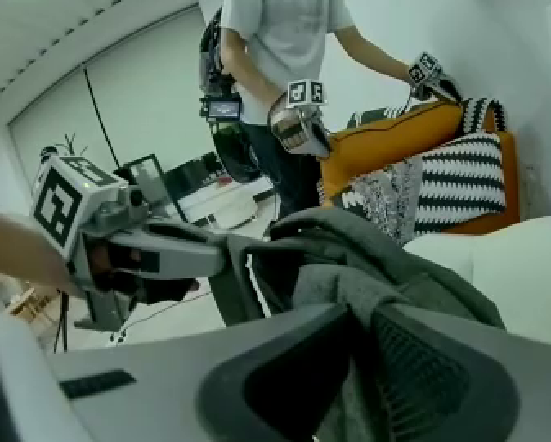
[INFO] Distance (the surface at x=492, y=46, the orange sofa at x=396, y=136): 45 cm
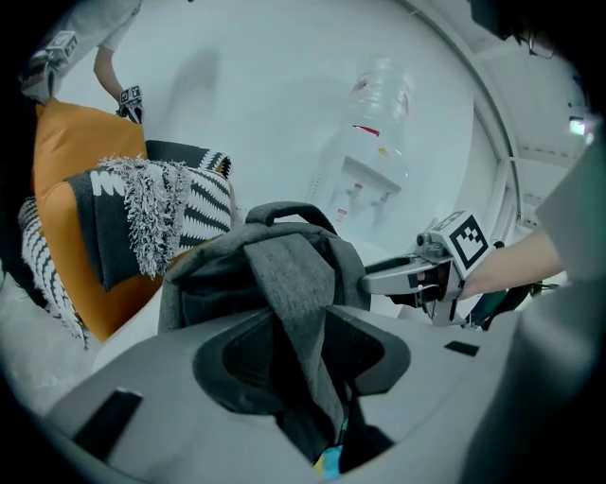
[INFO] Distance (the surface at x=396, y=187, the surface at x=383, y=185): 6 cm
